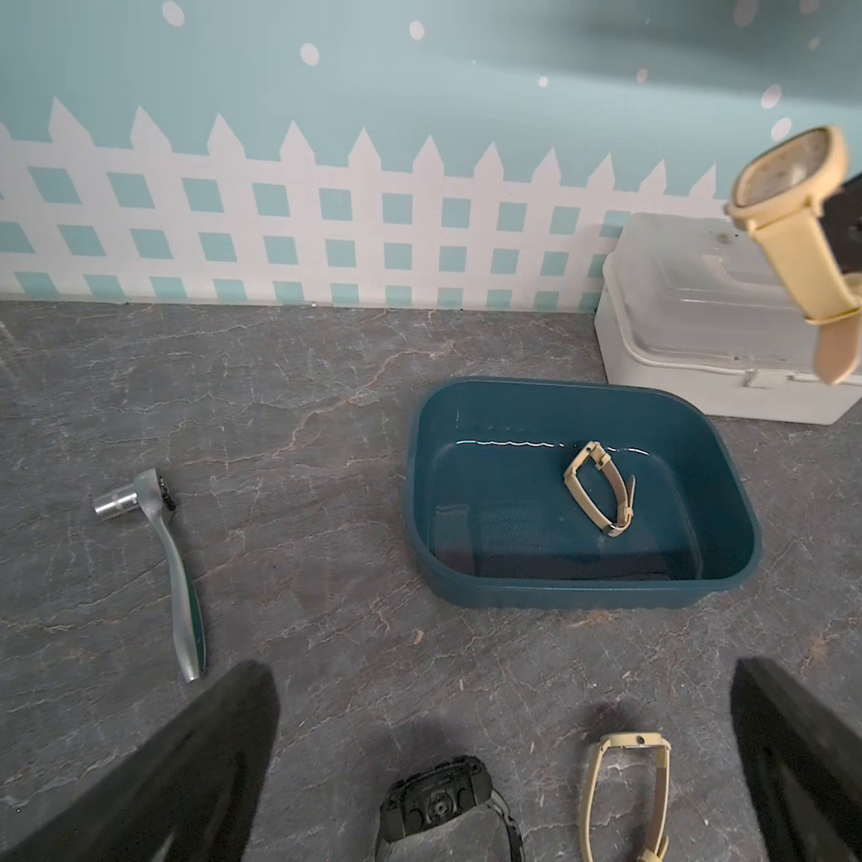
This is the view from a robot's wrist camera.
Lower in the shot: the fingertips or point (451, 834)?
Point (451, 834)

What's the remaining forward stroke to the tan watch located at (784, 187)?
About 10.5 centimeters

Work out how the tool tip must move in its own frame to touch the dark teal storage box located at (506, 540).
Right: 0.8 centimeters / down: 15.9 centimeters / forward: 22.9 centimeters

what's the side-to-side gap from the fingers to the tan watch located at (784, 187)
Right: 9.1 centimeters

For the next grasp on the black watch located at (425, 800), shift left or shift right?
Left

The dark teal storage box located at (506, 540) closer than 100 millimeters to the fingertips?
No

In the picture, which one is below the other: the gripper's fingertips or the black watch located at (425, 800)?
The black watch located at (425, 800)

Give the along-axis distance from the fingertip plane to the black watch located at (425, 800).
About 6.5 centimeters

